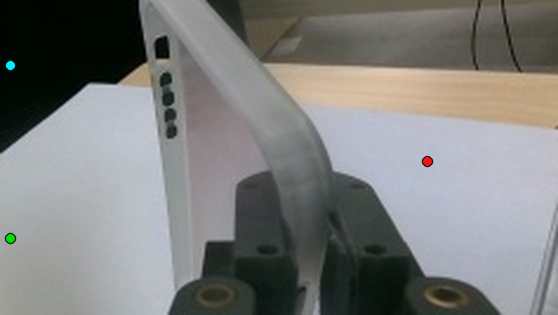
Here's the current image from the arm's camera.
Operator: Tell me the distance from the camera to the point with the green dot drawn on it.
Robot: 0.429 m
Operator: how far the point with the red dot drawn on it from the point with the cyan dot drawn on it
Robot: 0.878 m
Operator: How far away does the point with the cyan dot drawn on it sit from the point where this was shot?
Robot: 0.961 m
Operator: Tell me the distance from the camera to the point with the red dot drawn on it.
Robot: 0.364 m
